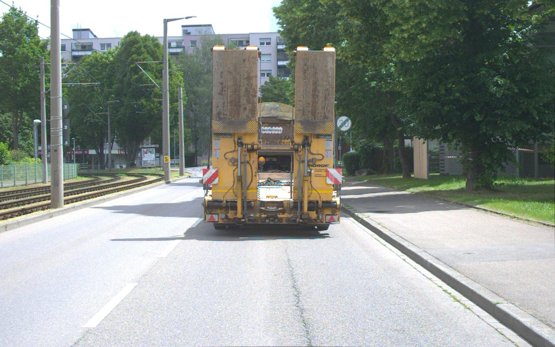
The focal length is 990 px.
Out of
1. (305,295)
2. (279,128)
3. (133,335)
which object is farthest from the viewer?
(279,128)

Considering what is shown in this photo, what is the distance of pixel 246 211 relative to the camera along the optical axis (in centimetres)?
1768

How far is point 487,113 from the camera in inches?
1151

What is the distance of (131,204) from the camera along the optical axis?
29.9m

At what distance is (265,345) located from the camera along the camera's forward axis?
315 inches

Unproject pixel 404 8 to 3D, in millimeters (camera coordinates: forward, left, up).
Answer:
(33648, -4373, 5458)

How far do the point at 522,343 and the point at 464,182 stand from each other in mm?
28654

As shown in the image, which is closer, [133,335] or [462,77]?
[133,335]

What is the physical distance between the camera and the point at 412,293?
1108 centimetres

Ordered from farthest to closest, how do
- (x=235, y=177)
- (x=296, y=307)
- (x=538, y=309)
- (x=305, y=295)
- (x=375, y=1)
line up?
(x=375, y=1)
(x=235, y=177)
(x=305, y=295)
(x=296, y=307)
(x=538, y=309)

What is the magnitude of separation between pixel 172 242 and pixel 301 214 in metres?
2.41

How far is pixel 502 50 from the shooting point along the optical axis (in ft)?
96.7

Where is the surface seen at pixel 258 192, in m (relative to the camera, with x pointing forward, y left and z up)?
(17.75, 0.30, -0.40)

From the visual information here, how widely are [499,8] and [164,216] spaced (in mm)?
12992

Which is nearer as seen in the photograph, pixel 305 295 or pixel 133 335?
pixel 133 335

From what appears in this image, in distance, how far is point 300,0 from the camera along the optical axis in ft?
178

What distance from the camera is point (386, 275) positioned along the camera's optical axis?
12.7 m

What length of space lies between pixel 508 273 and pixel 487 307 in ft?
6.43

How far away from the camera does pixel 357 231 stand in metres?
20.0

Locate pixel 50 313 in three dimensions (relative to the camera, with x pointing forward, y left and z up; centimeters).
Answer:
(953, 217, -137)

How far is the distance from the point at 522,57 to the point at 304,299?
19572mm

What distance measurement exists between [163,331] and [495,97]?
2192 centimetres

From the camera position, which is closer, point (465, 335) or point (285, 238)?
point (465, 335)
